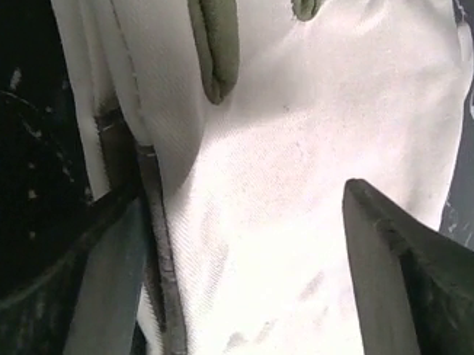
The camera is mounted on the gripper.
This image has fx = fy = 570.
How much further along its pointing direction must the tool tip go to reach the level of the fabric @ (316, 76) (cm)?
3.6 cm.
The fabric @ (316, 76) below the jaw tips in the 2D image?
No.
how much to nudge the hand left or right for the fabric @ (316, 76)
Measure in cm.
2.0 cm right.
